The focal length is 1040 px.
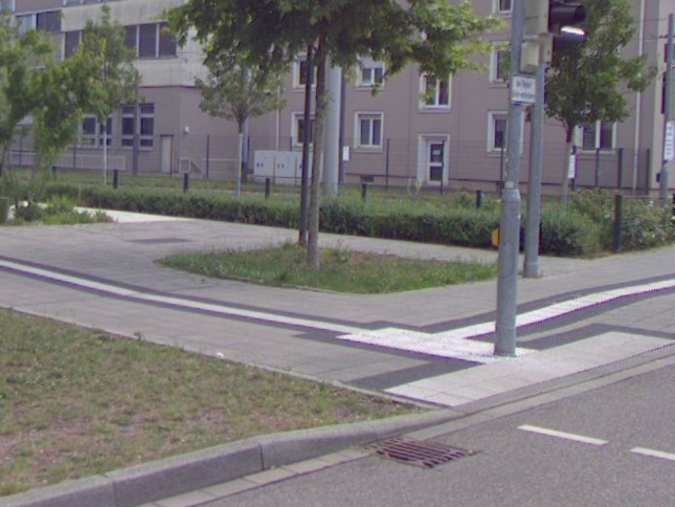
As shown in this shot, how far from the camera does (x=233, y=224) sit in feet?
65.2

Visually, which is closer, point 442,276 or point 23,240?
point 442,276

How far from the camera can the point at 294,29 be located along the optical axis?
14381mm

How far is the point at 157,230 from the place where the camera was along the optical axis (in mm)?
17975

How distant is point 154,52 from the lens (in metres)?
61.6

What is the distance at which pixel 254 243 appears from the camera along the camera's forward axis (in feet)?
54.6

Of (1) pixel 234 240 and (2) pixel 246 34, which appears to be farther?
(1) pixel 234 240

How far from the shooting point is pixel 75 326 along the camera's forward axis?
28.3 ft

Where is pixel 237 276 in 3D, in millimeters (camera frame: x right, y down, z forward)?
(-1304, 281, 13419)

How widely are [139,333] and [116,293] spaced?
2.80m

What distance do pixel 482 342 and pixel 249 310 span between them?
239 cm

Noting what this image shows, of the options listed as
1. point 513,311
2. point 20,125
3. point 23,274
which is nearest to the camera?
point 513,311

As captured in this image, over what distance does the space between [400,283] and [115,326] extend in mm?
5108

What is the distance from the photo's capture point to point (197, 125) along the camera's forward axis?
203 ft

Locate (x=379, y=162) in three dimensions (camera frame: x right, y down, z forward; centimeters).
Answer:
(194, -433, 5259)

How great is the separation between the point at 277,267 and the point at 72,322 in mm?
5206

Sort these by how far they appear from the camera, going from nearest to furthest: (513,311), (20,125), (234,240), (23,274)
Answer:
(513,311), (23,274), (234,240), (20,125)

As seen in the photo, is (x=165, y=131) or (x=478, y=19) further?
(x=165, y=131)

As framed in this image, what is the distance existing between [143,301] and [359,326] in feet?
7.83

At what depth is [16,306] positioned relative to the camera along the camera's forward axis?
30.8 ft

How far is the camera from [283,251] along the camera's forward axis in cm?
1562

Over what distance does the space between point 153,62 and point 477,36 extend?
160 feet

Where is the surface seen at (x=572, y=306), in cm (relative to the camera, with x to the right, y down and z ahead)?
(238, 51, 1162)
